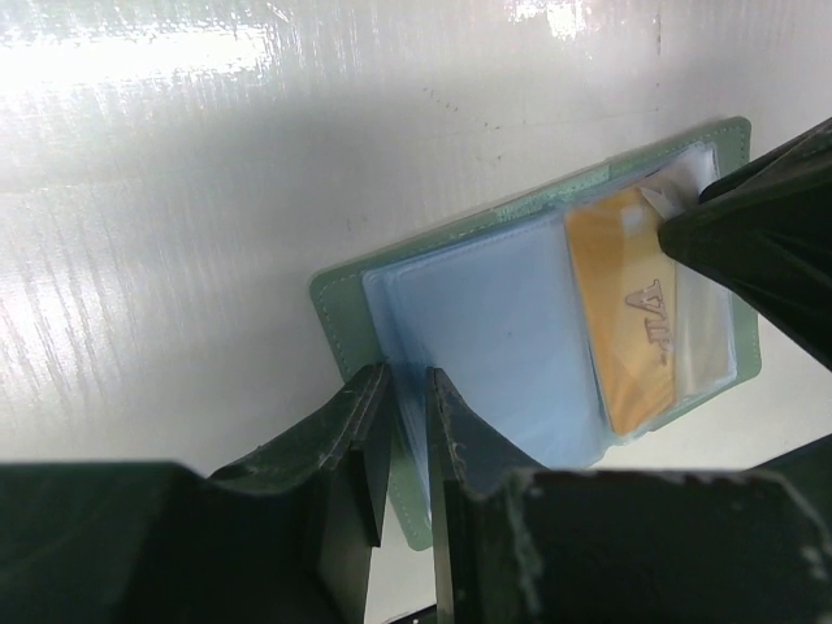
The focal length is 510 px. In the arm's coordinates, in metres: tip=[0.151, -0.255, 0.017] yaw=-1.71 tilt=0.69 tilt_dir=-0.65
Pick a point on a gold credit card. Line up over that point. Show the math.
Gold credit card: at (625, 276)
Spot straight below the gripper: (390, 365)
Gap right in the image: about 0.085 m
Gap up in the image: about 0.022 m
Image right, in the arm's axes = (cos(yaw), sin(yaw)) = (cos(-1.71), sin(-1.71)) = (-0.139, -0.990)
Image up, in the arm's axes = (-sin(yaw), cos(yaw)) = (0.990, -0.139)
Move = gap right * image right + gap up * image up = 0.085 * (-0.139, -0.990) + 0.022 * (0.990, -0.139) = (0.010, -0.087) m
Target = tip + move = (0.151, -0.255) + (0.010, -0.087) = (0.161, -0.342) m
Length of the move = sqrt(0.010^2 + (-0.087)^2) = 0.088 m
Already lined up (within 0.02 m)? 0.088 >= 0.02, so no
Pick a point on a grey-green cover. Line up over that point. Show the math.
Grey-green cover: at (336, 291)
Spot straight below the gripper: (390, 365)
Gap right in the image: about -0.015 m
Gap up in the image: about 0.024 m
Image right, in the arm's axes = (cos(yaw), sin(yaw)) = (cos(-1.71), sin(-1.71)) = (-0.139, -0.990)
Image up, in the arm's axes = (-sin(yaw), cos(yaw)) = (0.990, -0.139)
Move = gap right * image right + gap up * image up = -0.015 * (-0.139, -0.990) + 0.024 * (0.990, -0.139) = (0.026, 0.012) m
Target = tip + move = (0.151, -0.255) + (0.026, 0.012) = (0.177, -0.243) m
Length of the move = sqrt(0.026^2 + 0.012^2) = 0.029 m
Already lined up (within 0.02 m)? 0.029 >= 0.02, so no
